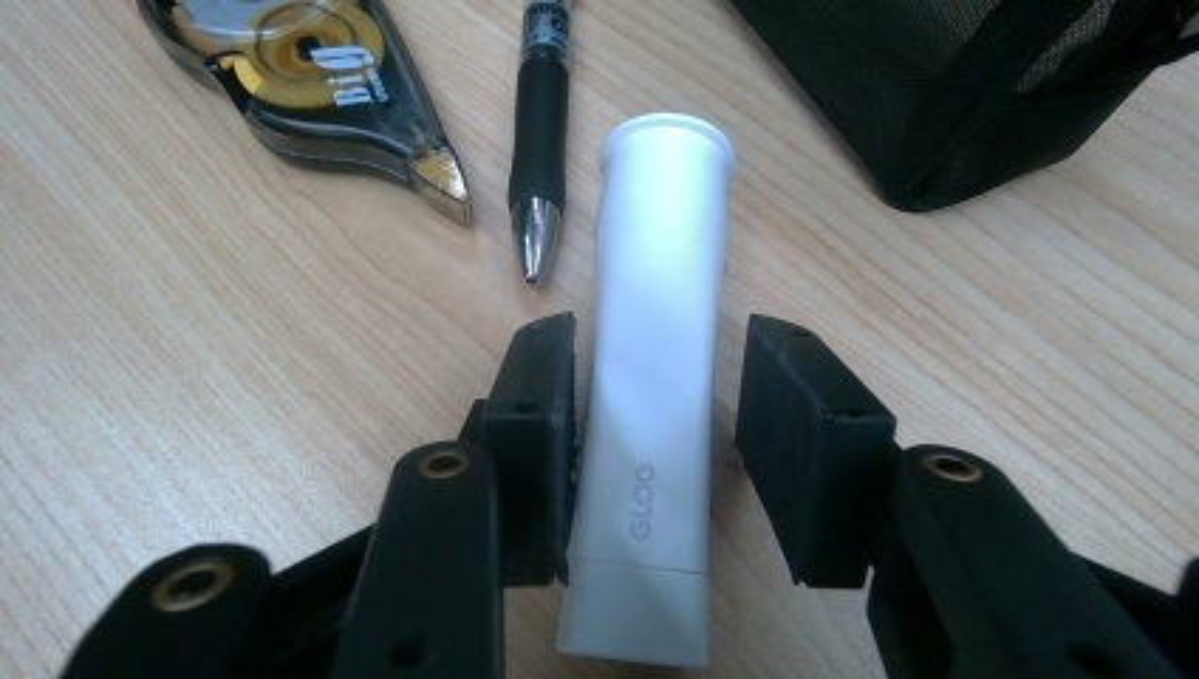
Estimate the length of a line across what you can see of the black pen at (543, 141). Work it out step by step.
True size ≈ 1.0 cm
Edge pixels: (517, 140), (565, 142)
Size in the image = √((565 − 517)² + (142 − 140)²) = 48 px
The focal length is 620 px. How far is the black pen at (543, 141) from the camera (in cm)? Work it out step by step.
Depth = focal length × true size ÷ size in the image = 620 × 1.0 ÷ 48 = 12.9 cm
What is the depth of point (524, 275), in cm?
11.8
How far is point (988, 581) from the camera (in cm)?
5.2
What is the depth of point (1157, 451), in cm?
11.6
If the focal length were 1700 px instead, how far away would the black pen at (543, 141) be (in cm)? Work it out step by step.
Depth = focal length × true size ÷ size in the image = 1700 × 1.0 ÷ 48 = 35.4 cm
